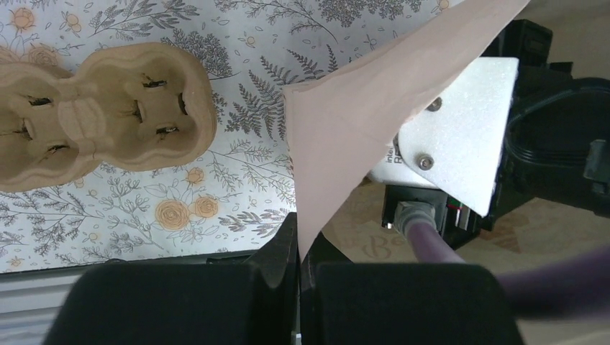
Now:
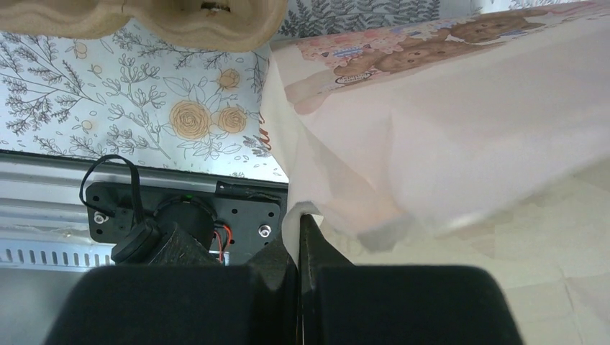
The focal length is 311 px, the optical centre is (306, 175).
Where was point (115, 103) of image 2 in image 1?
[111, 215]
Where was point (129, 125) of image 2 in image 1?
[125, 229]
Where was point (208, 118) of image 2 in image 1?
[186, 210]
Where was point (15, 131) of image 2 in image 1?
[41, 254]
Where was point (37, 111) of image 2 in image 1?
[55, 234]
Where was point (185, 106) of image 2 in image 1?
[165, 204]
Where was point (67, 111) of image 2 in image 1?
[76, 229]
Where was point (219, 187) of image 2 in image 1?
[209, 263]
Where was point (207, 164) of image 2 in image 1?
[194, 247]
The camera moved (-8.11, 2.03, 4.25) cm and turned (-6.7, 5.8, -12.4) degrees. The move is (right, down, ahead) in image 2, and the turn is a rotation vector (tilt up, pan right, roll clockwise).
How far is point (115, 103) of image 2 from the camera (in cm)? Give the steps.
Same point in image 1: (111, 215)
Lens distortion: small
Corrected for the turn = (111, 215) rotated by (6.7, -5.8, 12.4) degrees = (64, 131)
Parallax in x = 64 − 115 = -51 px
Pixels from centre = 64 − 306 = -242 px
Depth = (focal length × move right − pixels from centre × move ahead) ÷ parallax = (311 × (-8.11) − (-242) × 4.25) ÷ (-51) = (-2522.21 − (-1028.5)) ÷ (-51) = -1493.71 ÷ (-51) = 29.3 cm
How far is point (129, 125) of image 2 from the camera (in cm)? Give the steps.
Same point in image 1: (125, 229)
Lens distortion: small
Corrected for the turn = (125, 229) rotated by (6.7, -5.8, 12.4) degrees = (78, 149)
Parallax in x = 78 − 129 = -51 px
Pixels from centre = 78 − 306 = -228 px
Depth = (focal length × move right − pixels from centre × move ahead) ÷ parallax = (311 × (-8.11) − (-228) × 4.25) ÷ (-51) = (-2522.21 − (-969)) ÷ (-51) = -1553.21 ÷ (-51) = 30.5 cm
